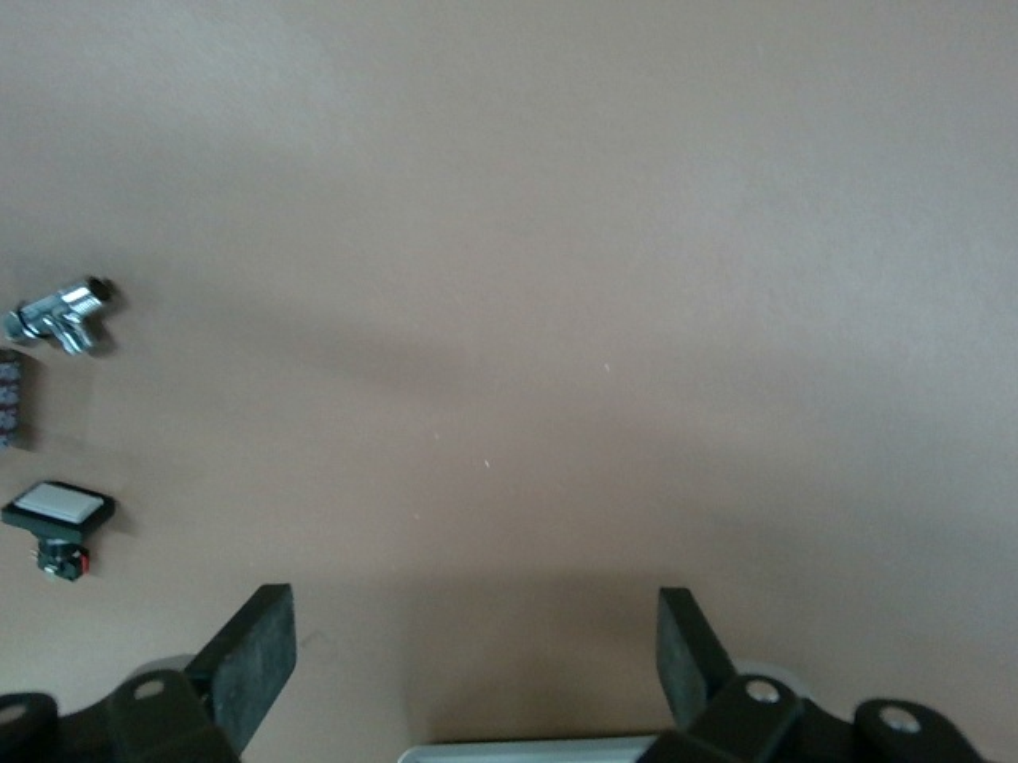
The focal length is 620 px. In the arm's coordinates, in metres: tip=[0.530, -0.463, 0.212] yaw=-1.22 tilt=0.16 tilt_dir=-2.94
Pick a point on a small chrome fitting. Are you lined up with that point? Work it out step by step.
Small chrome fitting: at (61, 310)
Where the gripper would land: (505, 401)
Offset right in the image ≈ -0.253 m
Offset up in the image ≈ 0.063 m
Image right, in the arm's axes = (cos(yaw), sin(yaw)) = (cos(-1.22), sin(-1.22)) = (0.344, -0.939)
Image up, in the arm's axes = (-sin(yaw), cos(yaw)) = (0.939, 0.344)
Move = offset right × image right + offset up × image up = -0.253 × (0.344, -0.939) + 0.063 × (0.939, 0.344) = (-0.028, 0.259) m
Target = tip + move = (0.530, -0.463) + (-0.028, 0.259) = (0.502, -0.204) m
Length of the move = √((-0.028)² + 0.259²) = 0.261 m
Lined up (within 0.02 m)? 0.261 ≥ 0.02, so no
